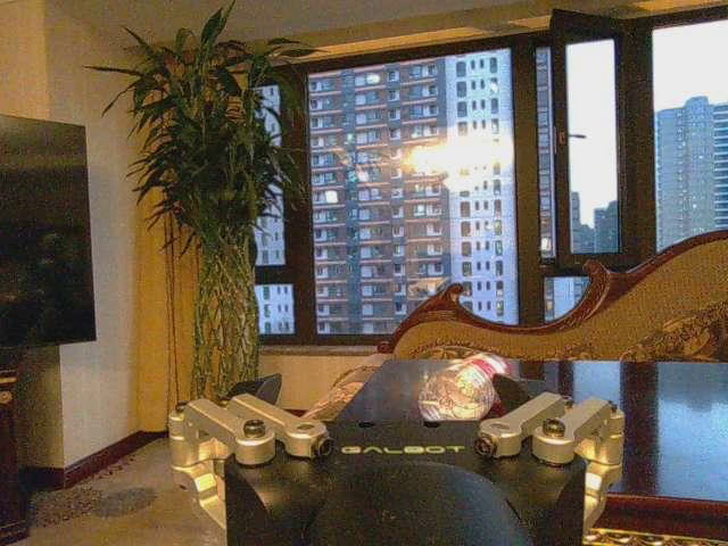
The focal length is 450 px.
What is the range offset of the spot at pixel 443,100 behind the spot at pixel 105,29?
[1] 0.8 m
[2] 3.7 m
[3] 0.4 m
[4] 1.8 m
[3] 0.4 m

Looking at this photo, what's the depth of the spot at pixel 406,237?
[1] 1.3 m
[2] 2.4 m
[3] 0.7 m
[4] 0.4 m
[2] 2.4 m

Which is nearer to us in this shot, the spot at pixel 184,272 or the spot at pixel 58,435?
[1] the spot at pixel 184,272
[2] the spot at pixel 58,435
[2] the spot at pixel 58,435

